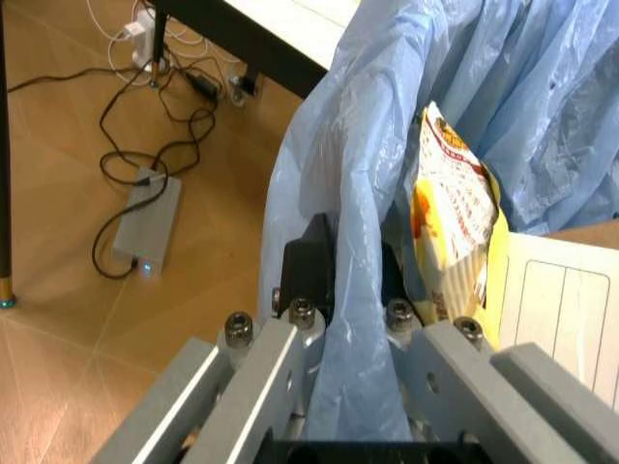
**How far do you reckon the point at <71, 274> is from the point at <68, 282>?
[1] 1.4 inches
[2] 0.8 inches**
2

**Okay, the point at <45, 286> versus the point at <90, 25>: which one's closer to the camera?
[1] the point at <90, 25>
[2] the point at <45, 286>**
2

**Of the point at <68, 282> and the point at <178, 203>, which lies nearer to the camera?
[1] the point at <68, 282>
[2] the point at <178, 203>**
1

